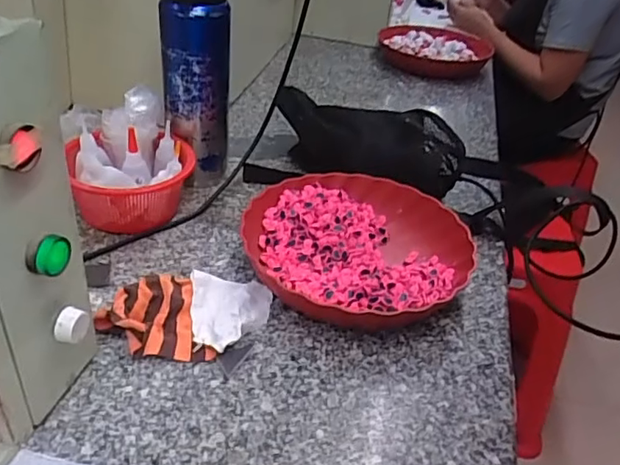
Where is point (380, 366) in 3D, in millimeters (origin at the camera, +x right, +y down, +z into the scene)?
(65, 122, 523)

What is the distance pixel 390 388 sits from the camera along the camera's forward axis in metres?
0.50

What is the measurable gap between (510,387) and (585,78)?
1.09 m

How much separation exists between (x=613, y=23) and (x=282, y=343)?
1.20 meters

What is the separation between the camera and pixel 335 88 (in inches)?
42.80

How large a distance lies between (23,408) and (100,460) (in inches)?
2.67

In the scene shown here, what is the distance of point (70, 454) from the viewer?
0.42 m

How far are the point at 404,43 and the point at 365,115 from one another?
0.54 metres

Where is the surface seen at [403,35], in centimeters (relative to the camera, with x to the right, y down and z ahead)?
(21.1, -44.5, 129.4)

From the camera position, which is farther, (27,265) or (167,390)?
(167,390)

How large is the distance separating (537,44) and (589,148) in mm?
328

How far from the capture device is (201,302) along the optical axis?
55.7 cm

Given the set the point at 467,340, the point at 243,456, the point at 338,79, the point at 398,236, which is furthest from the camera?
the point at 338,79

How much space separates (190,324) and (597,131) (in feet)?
4.38

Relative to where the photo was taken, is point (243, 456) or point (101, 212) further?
point (101, 212)

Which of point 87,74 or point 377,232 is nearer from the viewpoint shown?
point 377,232

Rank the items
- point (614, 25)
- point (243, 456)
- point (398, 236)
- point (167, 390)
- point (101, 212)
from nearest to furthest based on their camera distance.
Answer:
1. point (243, 456)
2. point (167, 390)
3. point (101, 212)
4. point (398, 236)
5. point (614, 25)

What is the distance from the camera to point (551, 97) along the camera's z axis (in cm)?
136.3

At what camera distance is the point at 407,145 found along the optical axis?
0.77 meters

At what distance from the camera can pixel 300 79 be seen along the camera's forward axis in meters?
1.11

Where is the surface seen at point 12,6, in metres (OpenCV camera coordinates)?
(-0.397, -0.300, 0.762)

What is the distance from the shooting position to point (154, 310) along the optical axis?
0.55 m

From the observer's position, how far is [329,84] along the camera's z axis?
1.10 m
